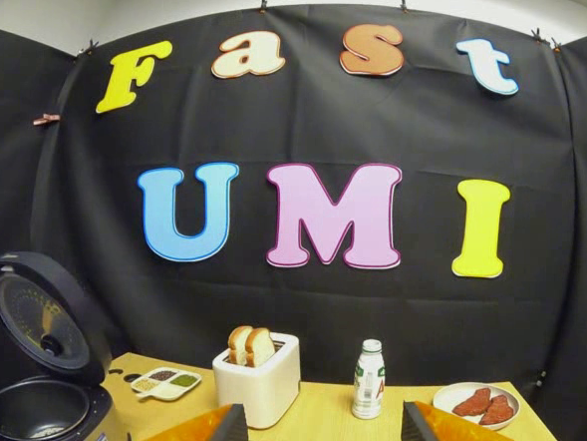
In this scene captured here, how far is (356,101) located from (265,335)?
76.8 cm

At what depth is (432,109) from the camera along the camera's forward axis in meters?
0.866

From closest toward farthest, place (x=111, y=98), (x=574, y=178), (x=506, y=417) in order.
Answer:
(x=506, y=417)
(x=574, y=178)
(x=111, y=98)

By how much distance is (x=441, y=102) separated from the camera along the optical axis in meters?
0.866

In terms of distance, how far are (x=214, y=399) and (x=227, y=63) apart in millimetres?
1108

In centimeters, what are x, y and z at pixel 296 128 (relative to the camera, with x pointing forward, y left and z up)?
(89.6, -0.4, 30.5)

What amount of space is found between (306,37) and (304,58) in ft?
0.384

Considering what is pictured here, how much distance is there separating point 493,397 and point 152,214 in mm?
1076

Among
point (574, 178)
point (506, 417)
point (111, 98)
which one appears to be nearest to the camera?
point (506, 417)

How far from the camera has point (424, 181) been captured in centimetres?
84.7

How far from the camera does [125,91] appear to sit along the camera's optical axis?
3.157 feet

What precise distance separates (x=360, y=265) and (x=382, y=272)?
0.211ft

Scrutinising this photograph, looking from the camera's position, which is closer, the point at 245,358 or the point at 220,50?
the point at 245,358

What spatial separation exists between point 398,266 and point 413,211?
18.1 centimetres

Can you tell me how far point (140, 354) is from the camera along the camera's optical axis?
85.3 centimetres

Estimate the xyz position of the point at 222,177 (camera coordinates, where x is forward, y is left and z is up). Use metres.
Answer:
(0.896, 0.202, 0.144)

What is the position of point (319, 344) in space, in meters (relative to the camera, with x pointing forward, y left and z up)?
(0.834, -0.068, -0.392)

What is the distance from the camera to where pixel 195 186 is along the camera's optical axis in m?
0.901

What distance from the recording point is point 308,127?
2.934ft

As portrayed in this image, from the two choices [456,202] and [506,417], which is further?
[456,202]

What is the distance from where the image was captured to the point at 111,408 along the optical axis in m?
0.318

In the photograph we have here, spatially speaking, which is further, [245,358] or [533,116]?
[533,116]

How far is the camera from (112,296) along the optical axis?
88.1 centimetres
